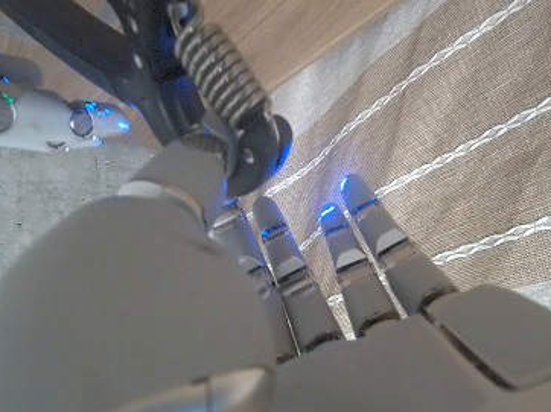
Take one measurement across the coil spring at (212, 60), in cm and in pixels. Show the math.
True span ≈ 1.5 cm
Edges: (190, 76), (234, 46)
Apparent span = sqrt((234 - 190)^2 + (76 - 46)^2) = 53 px
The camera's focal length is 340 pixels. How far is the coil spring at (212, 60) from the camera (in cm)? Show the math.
Distance from the camera = focal length * true span / apparent span = 340 * 1.5 / 53 = 9.6 cm
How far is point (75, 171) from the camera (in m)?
0.61
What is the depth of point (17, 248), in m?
0.54
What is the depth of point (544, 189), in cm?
34.8
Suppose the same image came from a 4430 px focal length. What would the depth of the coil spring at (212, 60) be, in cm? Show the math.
Distance from the camera = focal length * true span / apparent span = 4430 * 1.5 / 53 = 125.4 cm
